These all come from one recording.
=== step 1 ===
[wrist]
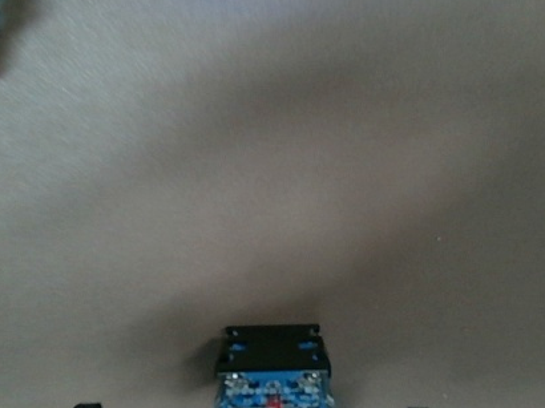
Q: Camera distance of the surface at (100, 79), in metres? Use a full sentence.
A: The surface at (100, 79) is at a depth of 0.154 meters.
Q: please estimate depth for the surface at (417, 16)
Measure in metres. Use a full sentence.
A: The scene depth at the surface at (417, 16) is 0.149 meters.
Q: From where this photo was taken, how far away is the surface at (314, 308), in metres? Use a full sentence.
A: The range from the camera to the surface at (314, 308) is 0.171 meters.
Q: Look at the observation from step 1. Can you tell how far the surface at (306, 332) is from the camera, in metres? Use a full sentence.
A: The camera is separated from the surface at (306, 332) by 0.165 meters.
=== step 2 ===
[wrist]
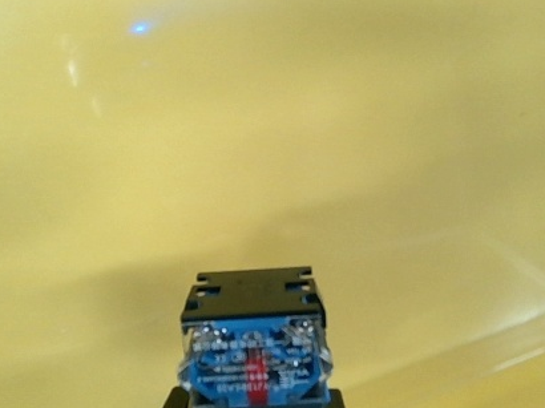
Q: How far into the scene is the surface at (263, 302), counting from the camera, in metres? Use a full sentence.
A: Along the camera's viewing axis, the surface at (263, 302) is 0.134 meters out.
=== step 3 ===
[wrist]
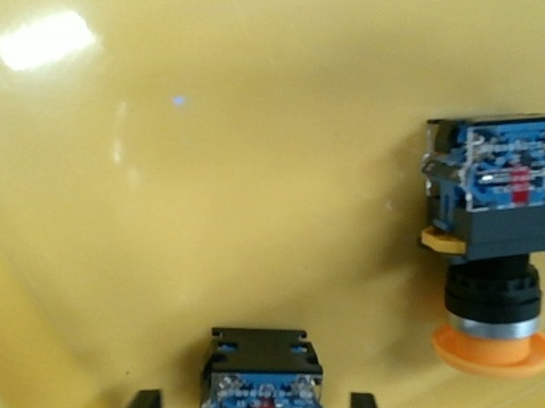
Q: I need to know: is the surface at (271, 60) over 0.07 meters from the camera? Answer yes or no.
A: yes
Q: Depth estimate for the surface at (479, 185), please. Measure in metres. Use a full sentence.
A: The surface at (479, 185) lies at roughly 0.141 meters from the camera.
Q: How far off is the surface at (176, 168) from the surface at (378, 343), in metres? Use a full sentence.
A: The 3D distance between the surface at (378, 343) and the surface at (176, 168) comes to 0.094 meters.
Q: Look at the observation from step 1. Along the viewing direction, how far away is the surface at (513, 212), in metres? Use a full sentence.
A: The distance from the camera to the surface at (513, 212) comes out to 0.162 meters.
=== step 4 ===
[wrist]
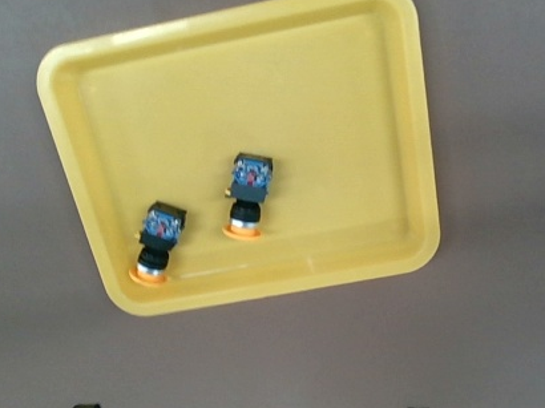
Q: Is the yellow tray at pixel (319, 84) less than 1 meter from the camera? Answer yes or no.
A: yes
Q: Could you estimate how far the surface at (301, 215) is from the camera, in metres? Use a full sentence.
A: In camera coordinates, the surface at (301, 215) has a depth of 0.514 meters.
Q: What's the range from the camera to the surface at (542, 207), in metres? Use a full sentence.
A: As far as I can tell, the surface at (542, 207) is 0.495 meters from the camera.
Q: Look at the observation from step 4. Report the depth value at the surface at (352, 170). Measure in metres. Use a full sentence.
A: The depth of the surface at (352, 170) is 0.498 meters.
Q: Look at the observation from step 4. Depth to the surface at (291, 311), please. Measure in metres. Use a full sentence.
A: As far as I can tell, the surface at (291, 311) is 0.543 meters from the camera.
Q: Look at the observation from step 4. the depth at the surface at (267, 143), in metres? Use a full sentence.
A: As far as I can tell, the surface at (267, 143) is 0.496 meters from the camera.
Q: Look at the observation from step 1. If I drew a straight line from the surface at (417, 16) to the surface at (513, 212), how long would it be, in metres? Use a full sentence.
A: distance from the surface at (417, 16) to the surface at (513, 212) is roughly 0.068 meters
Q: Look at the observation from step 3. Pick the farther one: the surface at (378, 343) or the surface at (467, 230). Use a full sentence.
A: Of the surface at (378, 343) and the surface at (467, 230), the camera is farther from the surface at (378, 343).
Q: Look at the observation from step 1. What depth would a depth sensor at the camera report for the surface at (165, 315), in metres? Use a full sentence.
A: The surface at (165, 315) is at a depth of 0.172 meters.
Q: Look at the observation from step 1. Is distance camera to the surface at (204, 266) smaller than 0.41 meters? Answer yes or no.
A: yes
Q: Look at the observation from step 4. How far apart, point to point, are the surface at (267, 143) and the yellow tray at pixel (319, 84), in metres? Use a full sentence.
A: Between the surface at (267, 143) and the yellow tray at pixel (319, 84), the distance is 0.074 meters.
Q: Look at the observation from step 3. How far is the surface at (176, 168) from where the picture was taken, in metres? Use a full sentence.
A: From where the picture was taken, the surface at (176, 168) is about 0.159 meters away.
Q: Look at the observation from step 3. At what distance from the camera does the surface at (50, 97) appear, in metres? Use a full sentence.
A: From the lens, the surface at (50, 97) is about 0.150 meters away.
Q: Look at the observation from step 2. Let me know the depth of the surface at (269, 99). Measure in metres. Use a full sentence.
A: The z-distance from the camera to the surface at (269, 99) is 0.176 meters.
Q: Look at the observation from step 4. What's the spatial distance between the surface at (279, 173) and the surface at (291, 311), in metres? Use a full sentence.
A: The real-world distance between the surface at (279, 173) and the surface at (291, 311) is approximately 0.150 meters.
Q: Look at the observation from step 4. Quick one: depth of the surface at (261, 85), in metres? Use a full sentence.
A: The camera is separated from the surface at (261, 85) by 0.481 meters.
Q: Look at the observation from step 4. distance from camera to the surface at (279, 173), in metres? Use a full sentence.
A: The distance between the lens and the surface at (279, 173) is 0.503 meters.
